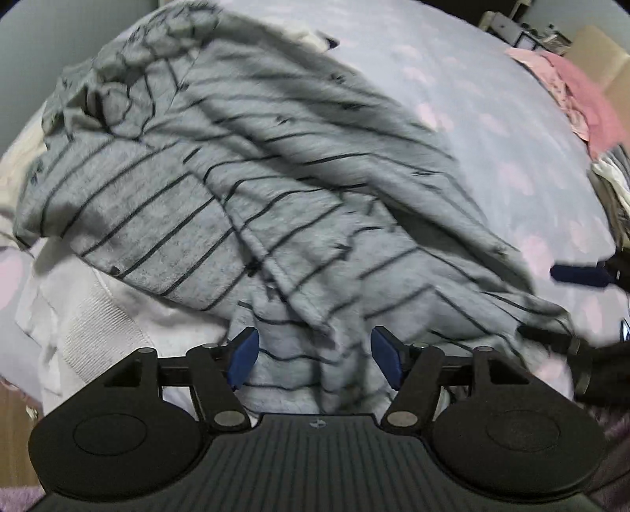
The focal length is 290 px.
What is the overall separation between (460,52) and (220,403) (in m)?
1.005

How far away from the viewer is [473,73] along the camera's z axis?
58.5cm

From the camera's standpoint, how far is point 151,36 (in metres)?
0.216

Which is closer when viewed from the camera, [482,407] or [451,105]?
[482,407]

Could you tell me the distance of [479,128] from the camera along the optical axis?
0.437 metres

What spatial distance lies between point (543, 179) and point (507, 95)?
342 mm

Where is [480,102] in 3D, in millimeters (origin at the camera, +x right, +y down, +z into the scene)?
(348, -348, 498)

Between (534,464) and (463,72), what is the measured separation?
0.811 m

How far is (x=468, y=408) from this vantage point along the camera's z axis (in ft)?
0.204

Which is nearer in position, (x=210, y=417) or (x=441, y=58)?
(x=210, y=417)

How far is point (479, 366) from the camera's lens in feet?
0.263

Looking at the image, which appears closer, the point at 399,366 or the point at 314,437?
the point at 314,437

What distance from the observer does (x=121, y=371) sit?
7.7 cm

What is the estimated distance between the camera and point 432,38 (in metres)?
0.644

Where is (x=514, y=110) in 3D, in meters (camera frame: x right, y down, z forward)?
(0.483, -0.381, 0.539)

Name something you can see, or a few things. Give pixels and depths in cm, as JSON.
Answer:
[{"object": "bed", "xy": [492, 130], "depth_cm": 45.0}]

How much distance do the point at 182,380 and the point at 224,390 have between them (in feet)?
0.075

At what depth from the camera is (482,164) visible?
1.269 ft
